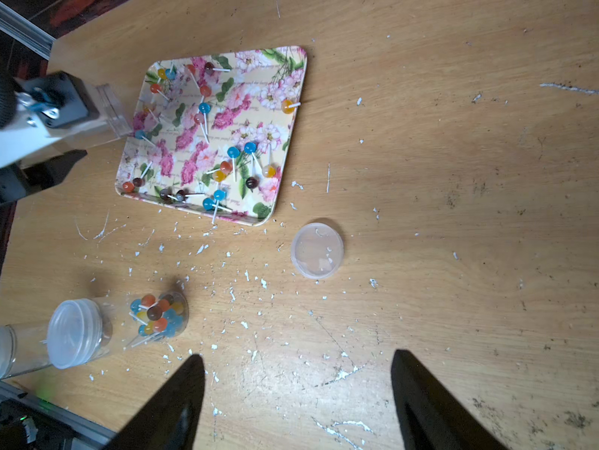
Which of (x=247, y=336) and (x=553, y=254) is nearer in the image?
(x=553, y=254)

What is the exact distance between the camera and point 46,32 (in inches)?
24.13

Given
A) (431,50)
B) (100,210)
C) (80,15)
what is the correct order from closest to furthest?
(431,50) < (100,210) < (80,15)

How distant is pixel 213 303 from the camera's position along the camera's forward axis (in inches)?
12.19

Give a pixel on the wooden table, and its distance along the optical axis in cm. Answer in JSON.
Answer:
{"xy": [474, 195], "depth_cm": 22.6}

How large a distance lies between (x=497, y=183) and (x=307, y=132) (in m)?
0.192

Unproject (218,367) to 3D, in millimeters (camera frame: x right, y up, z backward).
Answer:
(-95, -155, -294)

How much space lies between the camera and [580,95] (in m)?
0.210

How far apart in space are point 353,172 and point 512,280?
160 millimetres

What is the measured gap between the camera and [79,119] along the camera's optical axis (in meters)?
0.188

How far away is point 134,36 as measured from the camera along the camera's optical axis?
47.4 centimetres

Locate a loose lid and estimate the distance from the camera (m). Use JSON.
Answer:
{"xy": [317, 250], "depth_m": 0.268}

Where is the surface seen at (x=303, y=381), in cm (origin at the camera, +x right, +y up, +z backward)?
(0.4, -14.7, -25.5)

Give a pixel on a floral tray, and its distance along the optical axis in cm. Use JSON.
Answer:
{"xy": [260, 128], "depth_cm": 32.2}

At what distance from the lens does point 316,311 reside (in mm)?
262

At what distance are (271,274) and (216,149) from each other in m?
0.180

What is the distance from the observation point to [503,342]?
203 millimetres

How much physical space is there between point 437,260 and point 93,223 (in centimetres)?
52.3

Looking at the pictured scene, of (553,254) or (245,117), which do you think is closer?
(553,254)

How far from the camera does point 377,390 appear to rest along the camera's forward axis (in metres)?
0.230
